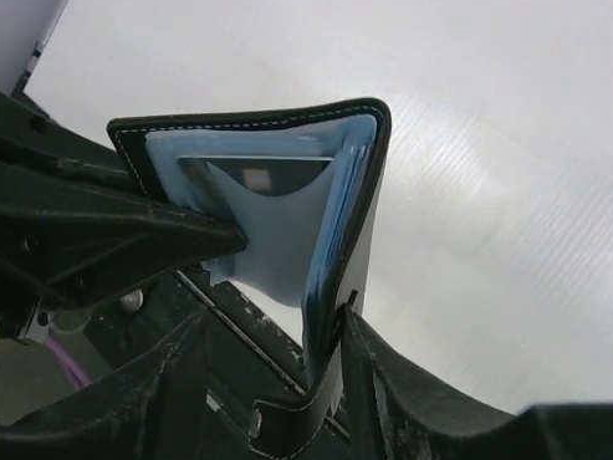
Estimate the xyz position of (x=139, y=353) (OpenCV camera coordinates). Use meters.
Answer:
(-0.171, 0.127, 0.489)

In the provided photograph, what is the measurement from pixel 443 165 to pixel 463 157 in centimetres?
1.6

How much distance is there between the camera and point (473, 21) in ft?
1.26

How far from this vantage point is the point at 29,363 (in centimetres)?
56.0

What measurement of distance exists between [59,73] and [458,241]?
0.51 m

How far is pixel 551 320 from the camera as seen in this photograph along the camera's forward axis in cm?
33.9

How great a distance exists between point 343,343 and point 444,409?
6.4 centimetres

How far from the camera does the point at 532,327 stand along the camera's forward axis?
34.3 centimetres

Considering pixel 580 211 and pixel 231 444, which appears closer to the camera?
pixel 580 211

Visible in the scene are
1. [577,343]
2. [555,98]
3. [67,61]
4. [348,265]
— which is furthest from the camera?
[67,61]

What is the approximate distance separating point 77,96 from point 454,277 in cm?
47.0

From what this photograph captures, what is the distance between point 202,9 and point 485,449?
53.3 centimetres

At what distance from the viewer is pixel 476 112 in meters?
0.38

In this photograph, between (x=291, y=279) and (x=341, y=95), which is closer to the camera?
(x=291, y=279)

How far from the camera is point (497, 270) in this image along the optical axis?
1.172ft

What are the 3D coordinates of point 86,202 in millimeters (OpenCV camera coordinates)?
(-77, -10, 169)

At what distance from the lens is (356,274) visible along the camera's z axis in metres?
0.15

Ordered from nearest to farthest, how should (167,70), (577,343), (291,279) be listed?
(291,279), (577,343), (167,70)

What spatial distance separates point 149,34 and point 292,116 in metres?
0.45

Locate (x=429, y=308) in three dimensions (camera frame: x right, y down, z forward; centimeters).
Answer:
(9.5, 6.1, 37.5)

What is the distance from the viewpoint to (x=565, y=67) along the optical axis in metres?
0.35

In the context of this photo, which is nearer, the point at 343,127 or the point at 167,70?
the point at 343,127

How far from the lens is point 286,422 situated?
0.457 feet
